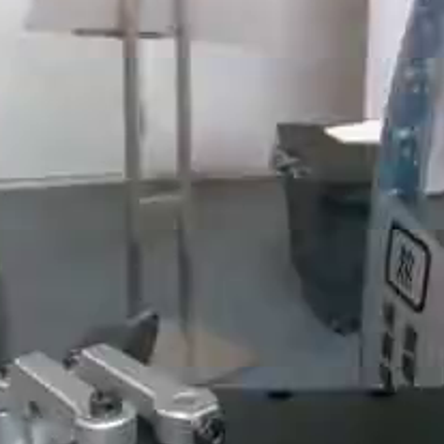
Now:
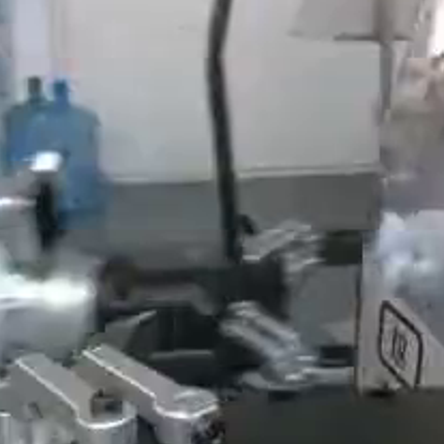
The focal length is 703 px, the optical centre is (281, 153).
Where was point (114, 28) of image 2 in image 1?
out of view
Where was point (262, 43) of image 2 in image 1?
[15, 42]
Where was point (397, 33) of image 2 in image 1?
[143, 30]
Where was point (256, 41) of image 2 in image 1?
[7, 39]
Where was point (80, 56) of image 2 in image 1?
out of view
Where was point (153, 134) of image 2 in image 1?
out of view
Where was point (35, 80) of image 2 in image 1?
out of view
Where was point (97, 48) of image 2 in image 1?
out of view
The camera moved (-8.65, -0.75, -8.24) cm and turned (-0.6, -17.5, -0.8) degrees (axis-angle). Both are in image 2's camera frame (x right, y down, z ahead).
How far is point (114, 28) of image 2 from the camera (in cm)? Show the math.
In image 1: out of view, so can't triangulate
Depth ≈ 292.2 cm
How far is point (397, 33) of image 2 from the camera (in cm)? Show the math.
In image 1: (143, 30)
Lens distortion: small
With the camera's turn undone = (143, 30) rotated by (0.6, 17.5, 0.8) degrees = (361, 24)
Shift in x = 361 − 397 = -36 px
Pixels from centre = 361 − 281 = 80 px
Depth = (focal length × move right − pixels from centre × move ahead) / shift = (703 × (-8.65) − 80 × (-8.24)) / (-36) = (-6080.95 − (-659.2)) / (-36) = -5421.75 / (-36) = 150.6 cm
